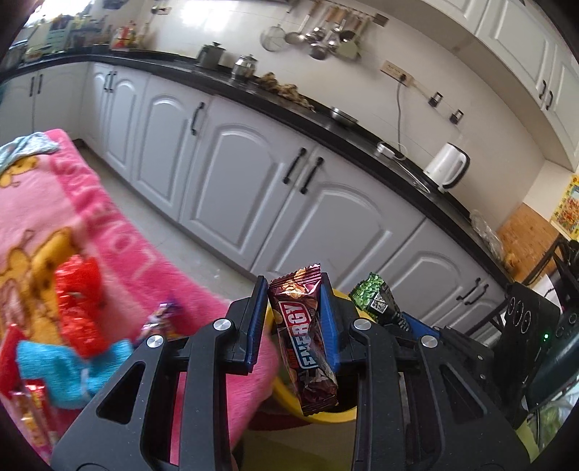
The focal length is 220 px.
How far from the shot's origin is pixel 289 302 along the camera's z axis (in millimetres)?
112

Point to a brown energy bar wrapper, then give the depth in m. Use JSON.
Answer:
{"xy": [306, 336], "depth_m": 0.107}

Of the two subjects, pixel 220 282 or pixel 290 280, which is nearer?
pixel 290 280

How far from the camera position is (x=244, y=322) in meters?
0.083

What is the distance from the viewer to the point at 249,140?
667 mm

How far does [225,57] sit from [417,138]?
1214 millimetres

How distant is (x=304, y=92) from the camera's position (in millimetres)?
1023

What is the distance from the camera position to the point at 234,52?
999 mm

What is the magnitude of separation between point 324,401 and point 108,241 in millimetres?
318

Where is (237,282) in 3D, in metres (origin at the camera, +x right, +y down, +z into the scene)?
(-0.239, 0.236, 0.984)

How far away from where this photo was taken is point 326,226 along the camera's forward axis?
72.3 cm

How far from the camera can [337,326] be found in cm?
8.1

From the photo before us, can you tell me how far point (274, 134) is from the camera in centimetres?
63.4

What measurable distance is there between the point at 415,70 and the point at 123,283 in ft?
4.428

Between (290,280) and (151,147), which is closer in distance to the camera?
(290,280)

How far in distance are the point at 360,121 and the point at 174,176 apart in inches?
36.45

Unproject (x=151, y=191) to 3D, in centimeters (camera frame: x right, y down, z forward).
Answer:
(-68.2, -19.1, 93.3)

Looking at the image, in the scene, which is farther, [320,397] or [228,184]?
[228,184]
